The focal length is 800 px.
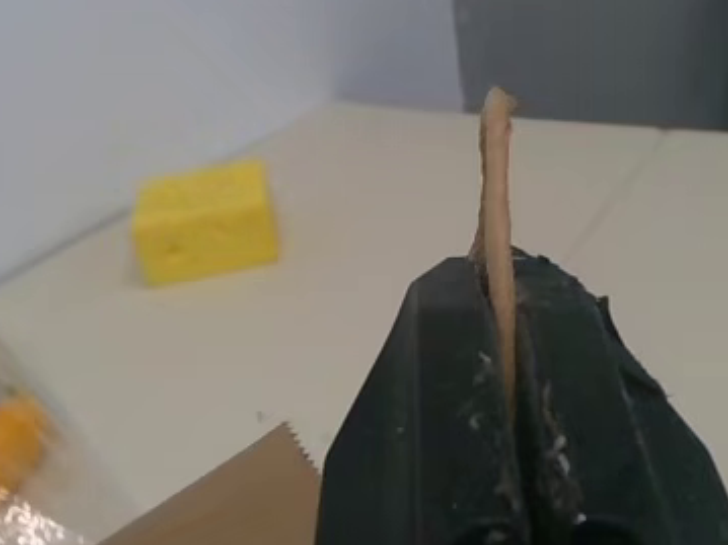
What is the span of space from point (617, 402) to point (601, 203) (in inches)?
21.94

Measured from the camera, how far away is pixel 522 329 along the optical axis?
0.238ft

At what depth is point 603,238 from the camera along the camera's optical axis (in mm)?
548

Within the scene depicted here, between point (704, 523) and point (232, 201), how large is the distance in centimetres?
55.7

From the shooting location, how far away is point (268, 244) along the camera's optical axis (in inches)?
23.48

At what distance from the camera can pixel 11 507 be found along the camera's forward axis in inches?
14.94

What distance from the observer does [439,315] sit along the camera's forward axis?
0.074 metres

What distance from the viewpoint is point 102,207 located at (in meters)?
0.728

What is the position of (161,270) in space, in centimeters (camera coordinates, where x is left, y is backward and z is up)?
(14.6, -60.0, 0.2)

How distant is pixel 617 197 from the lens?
59.8 cm

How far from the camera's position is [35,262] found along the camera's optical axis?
0.685 metres

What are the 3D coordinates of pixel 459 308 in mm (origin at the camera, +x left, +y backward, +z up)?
(-9, -74, -3)

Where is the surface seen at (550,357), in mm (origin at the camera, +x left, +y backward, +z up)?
(-16, -68, -7)

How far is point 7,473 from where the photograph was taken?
1.324 feet
